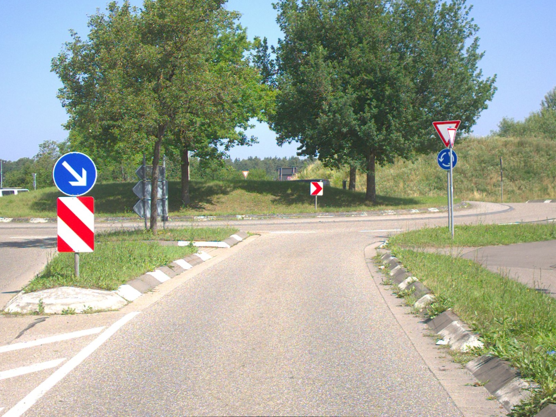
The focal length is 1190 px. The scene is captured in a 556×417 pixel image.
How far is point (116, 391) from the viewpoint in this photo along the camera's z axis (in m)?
8.80

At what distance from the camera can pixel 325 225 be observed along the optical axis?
132 feet

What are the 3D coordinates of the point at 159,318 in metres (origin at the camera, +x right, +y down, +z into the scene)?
(-1.34, 1.24, 13.47)

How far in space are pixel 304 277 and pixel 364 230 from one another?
17.8m

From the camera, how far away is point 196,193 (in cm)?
4640

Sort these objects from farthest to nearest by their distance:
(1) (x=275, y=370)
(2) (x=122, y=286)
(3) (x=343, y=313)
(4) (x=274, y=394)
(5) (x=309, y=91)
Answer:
(5) (x=309, y=91) → (2) (x=122, y=286) → (3) (x=343, y=313) → (1) (x=275, y=370) → (4) (x=274, y=394)

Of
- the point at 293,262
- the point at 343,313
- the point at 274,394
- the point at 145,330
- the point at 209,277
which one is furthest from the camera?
the point at 293,262

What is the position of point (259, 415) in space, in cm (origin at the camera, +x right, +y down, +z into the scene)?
(-12, 136, 786)

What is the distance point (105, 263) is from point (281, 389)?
10556 millimetres

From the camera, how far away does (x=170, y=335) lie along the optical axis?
12.0 meters

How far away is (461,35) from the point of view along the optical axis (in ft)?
156

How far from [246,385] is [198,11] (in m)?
21.2

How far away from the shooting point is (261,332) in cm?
1231

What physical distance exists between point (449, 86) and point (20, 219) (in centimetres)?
1714

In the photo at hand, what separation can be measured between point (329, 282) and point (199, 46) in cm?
1192

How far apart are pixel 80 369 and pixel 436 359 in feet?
10.3

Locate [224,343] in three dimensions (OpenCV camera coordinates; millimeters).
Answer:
(-518, 1293, 11450)

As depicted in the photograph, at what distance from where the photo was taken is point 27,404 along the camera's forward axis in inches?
323

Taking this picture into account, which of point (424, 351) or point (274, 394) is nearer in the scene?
point (274, 394)

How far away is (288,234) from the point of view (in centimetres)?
3533

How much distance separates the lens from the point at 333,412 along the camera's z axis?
26.2ft

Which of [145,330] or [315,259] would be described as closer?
[145,330]

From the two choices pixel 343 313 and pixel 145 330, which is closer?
pixel 145 330
